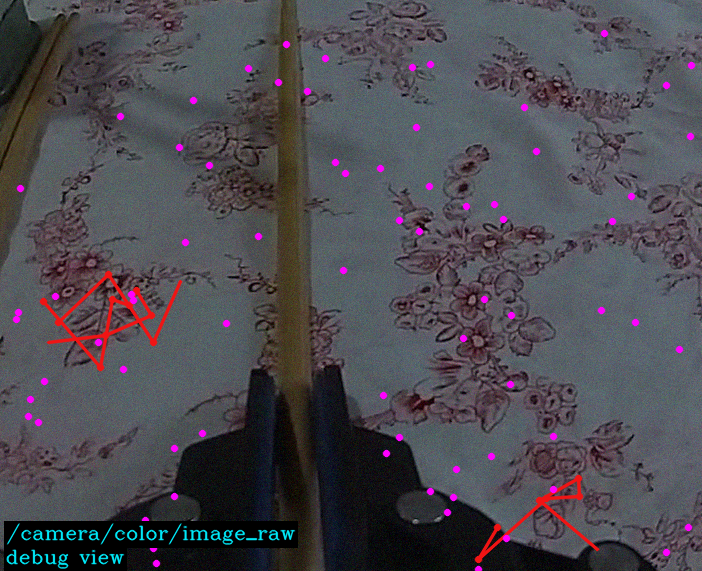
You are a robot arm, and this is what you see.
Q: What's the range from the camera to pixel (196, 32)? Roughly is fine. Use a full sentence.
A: As far as I can tell, pixel (196, 32) is 22 cm from the camera.
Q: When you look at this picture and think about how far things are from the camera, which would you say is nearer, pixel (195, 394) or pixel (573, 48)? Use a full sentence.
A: Between pixel (195, 394) and pixel (573, 48), the one closer to the camera is pixel (195, 394).
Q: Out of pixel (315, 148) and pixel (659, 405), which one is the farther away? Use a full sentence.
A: Of pixel (315, 148) and pixel (659, 405), the one with the larger depth is pixel (315, 148).
